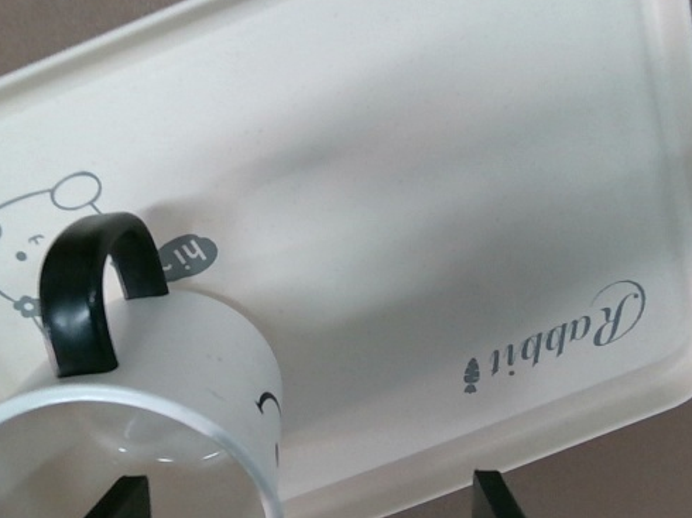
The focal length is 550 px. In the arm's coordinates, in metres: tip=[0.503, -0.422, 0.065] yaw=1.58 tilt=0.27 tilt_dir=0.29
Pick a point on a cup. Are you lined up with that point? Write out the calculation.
Cup: at (197, 357)
Going straight down, the gripper lands at: (310, 366)
Gap right in the picture: about -0.034 m
Gap up in the picture: about 0.036 m
Picture right, in the arm's axes = (cos(yaw), sin(yaw)) = (cos(1.58), sin(1.58)) = (-0.009, 1.000)
Picture up, in the arm's axes = (-sin(yaw), cos(yaw)) = (-1.000, -0.009)
Move = gap right * picture right + gap up * picture up = -0.034 * (-0.009, 1.000) + 0.036 * (-1.000, -0.009) = (-0.036, -0.034) m
Target = tip + move = (0.503, -0.422) + (-0.036, -0.034) = (0.467, -0.456) m
Length of the move = sqrt((-0.036)^2 + (-0.034)^2) = 0.050 m
Lined up (within 0.02 m)? 0.050 >= 0.02, so no
